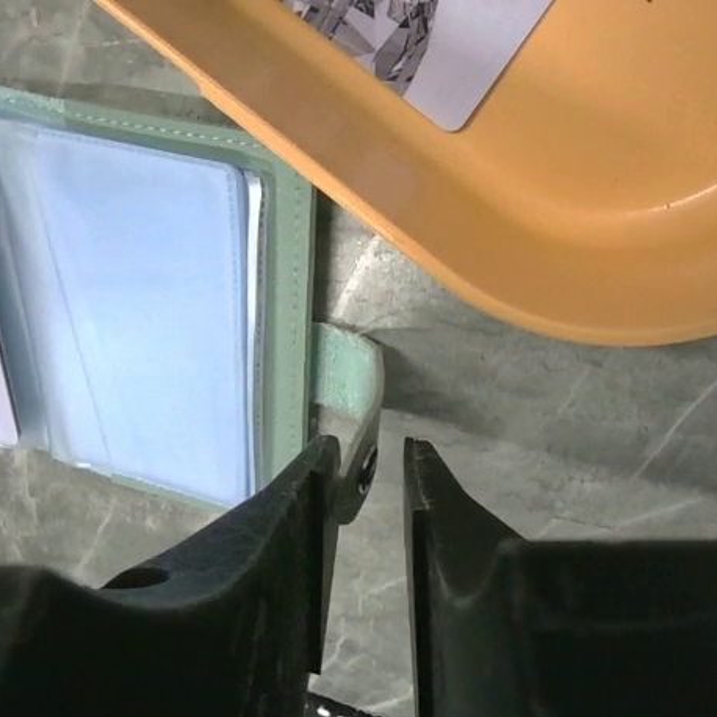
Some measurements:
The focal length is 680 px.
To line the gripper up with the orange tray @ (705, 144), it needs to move 6 cm right.
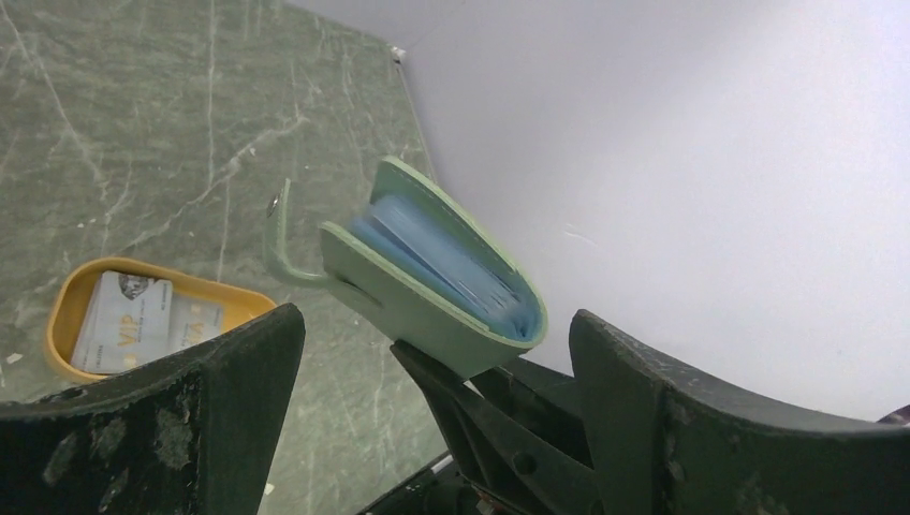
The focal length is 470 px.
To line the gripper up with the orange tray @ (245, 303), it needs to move 22 cm left.
